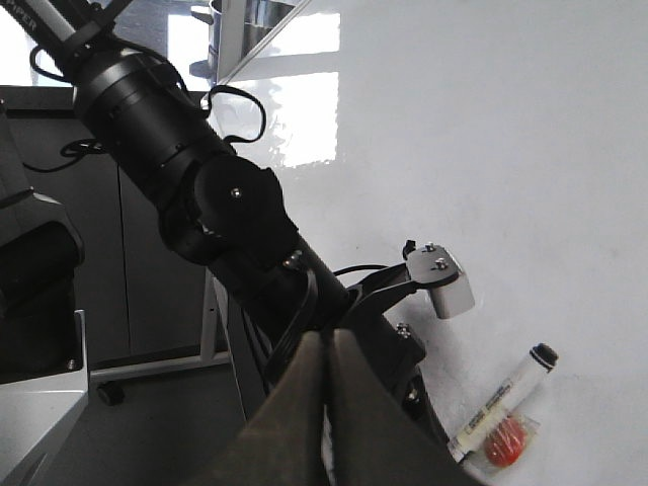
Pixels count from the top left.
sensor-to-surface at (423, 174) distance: 45.6 cm.
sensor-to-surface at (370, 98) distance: 55.2 cm.
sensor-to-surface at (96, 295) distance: 117.6 cm.
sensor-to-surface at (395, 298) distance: 29.3 cm.
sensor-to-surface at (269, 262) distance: 26.9 cm.
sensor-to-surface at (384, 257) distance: 44.3 cm.
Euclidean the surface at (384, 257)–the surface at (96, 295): 95.3 cm.
